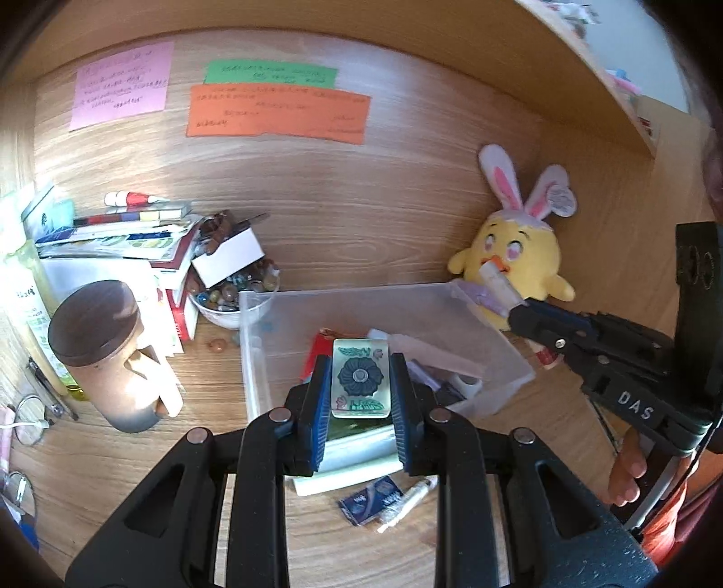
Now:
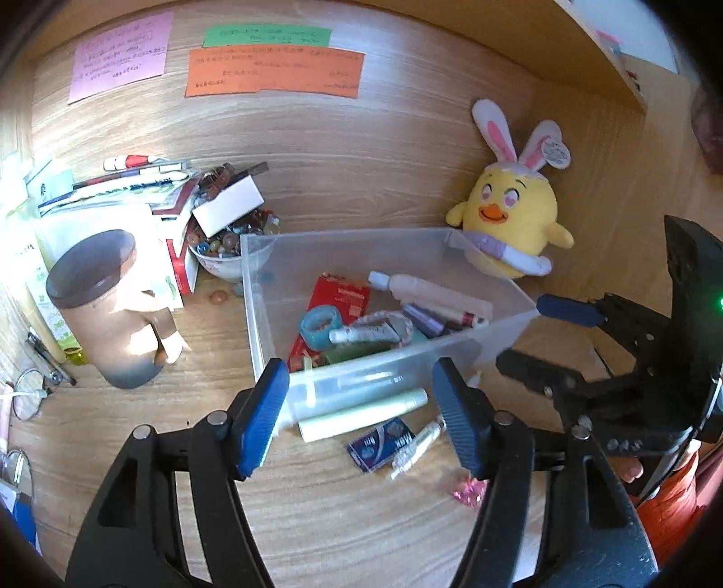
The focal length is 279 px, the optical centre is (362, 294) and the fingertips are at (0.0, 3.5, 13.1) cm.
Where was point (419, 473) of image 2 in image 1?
[406, 528]
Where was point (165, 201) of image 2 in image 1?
[163, 256]
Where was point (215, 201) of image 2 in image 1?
[214, 255]
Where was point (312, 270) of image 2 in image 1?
[311, 326]
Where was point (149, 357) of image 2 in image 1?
[150, 407]
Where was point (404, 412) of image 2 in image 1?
[393, 472]
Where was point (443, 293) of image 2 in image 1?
[441, 354]
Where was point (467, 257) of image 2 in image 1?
[466, 314]
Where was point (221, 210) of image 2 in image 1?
[220, 264]
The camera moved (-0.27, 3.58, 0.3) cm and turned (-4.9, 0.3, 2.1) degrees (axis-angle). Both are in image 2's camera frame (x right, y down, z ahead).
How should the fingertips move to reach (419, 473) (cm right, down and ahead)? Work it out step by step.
Match in image 1: (406, 528)
Lens distortion: too large to triangulate
Estimated depth ~ 17.6 cm
Right of the camera ~ 4.3 cm
Down from the camera ~ 13.6 cm
From the fingertips = (right, down, depth) - fingertips = (4.3, 13.6, 17.6) - (0.0, 3.5, 13.1) = (4.3, 10.1, 4.5) cm
Would the fingertips close on that exact spot? no
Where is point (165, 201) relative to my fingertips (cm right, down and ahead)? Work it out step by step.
Match in image 1: (163, 256)
Lens distortion: too large to triangulate
Estimated depth ~ 19.6 cm
Right of the camera ~ -17.9 cm
Down from the camera ~ -8.4 cm
From the fingertips = (right, down, depth) - fingertips = (-17.9, -8.4, 19.6) - (0.0, 3.5, 13.1) = (-17.9, -11.9, 6.5) cm
Would the fingertips close on that exact spot? no
